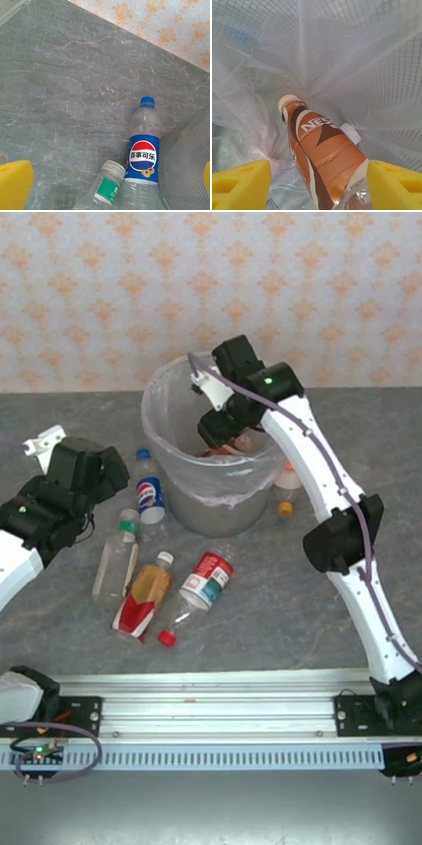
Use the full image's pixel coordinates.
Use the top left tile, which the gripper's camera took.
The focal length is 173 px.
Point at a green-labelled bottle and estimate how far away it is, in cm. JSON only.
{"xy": [107, 187], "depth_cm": 26.4}
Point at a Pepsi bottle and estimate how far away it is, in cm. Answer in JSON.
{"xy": [143, 153], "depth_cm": 29.3}
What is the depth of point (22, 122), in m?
0.314
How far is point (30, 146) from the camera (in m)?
0.301
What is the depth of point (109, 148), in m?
0.339
